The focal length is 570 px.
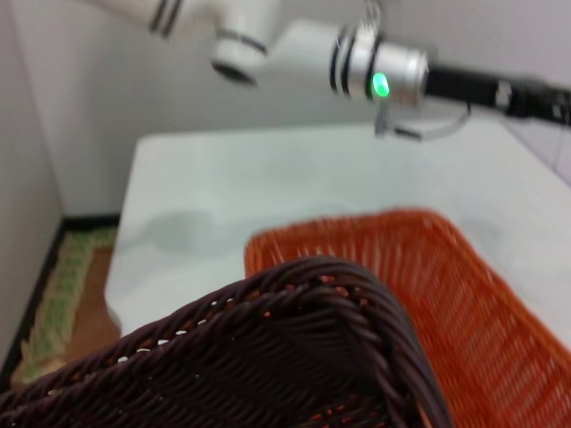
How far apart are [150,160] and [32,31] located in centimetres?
103.6

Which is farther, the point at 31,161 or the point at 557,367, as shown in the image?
the point at 31,161

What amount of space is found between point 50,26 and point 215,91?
0.477m

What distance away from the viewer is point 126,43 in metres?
1.640

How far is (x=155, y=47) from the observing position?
1649mm

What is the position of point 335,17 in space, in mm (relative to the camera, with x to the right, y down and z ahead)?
(143, -564, 1664)

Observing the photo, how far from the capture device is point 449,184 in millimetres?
754

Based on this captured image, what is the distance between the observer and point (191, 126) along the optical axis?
5.894 ft

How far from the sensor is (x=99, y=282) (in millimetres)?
1888

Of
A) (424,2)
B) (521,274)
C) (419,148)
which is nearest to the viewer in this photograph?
(521,274)

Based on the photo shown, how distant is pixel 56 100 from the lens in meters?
1.738

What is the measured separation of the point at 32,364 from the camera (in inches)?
62.58

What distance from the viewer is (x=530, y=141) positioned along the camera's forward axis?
0.844 m

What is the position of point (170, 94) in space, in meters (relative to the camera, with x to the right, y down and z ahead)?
(-0.344, -0.358, 1.737)

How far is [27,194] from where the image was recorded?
1.714 metres

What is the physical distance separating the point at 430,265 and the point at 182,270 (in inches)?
9.88

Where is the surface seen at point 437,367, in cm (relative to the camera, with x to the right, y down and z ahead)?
(12.5, 12.7, 47.8)

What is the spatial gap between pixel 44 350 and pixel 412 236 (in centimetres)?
139.4

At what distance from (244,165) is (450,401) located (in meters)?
0.452

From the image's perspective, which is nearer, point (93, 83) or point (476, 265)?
point (476, 265)

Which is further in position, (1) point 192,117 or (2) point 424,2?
(1) point 192,117

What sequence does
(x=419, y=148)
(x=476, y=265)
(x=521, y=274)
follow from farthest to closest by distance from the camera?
1. (x=419, y=148)
2. (x=521, y=274)
3. (x=476, y=265)

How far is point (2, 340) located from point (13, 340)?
0.063 meters
